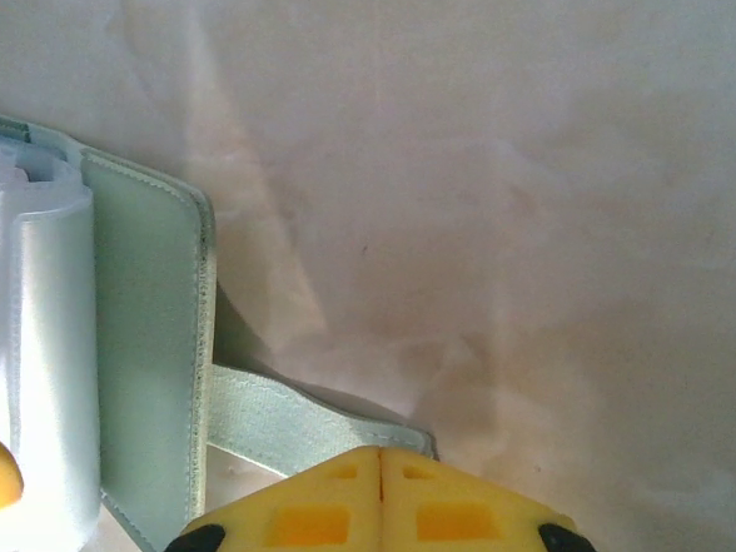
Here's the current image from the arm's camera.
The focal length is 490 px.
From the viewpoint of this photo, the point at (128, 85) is 13cm away.
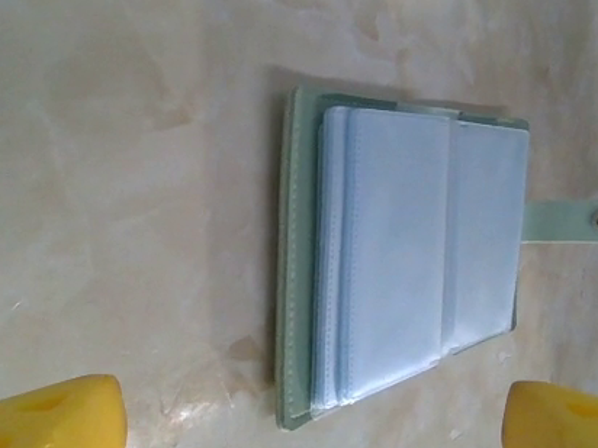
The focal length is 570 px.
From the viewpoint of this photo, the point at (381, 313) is 19cm away.
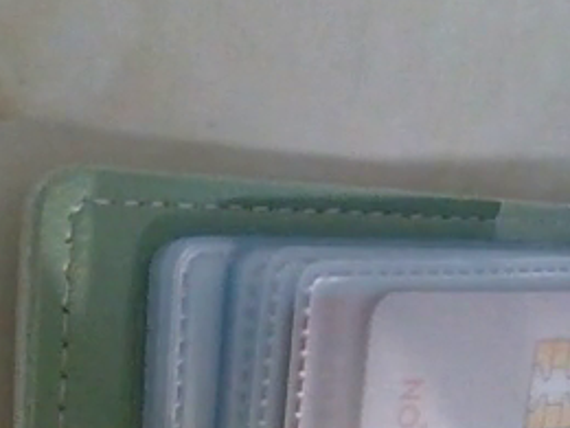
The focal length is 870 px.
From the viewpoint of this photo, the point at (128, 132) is 9cm away.
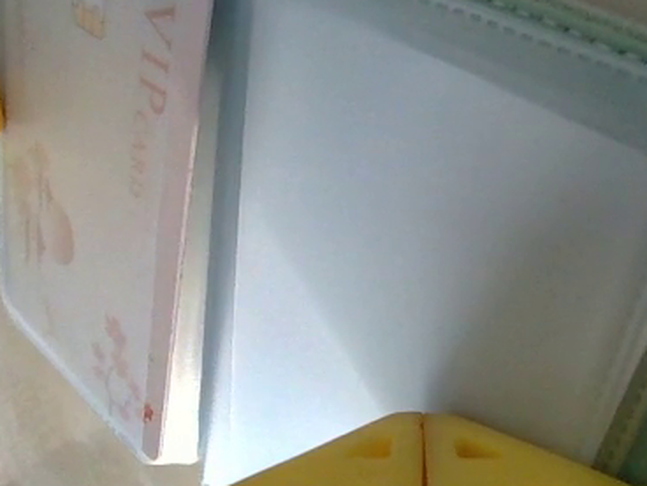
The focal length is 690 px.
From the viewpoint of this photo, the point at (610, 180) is 7cm away.
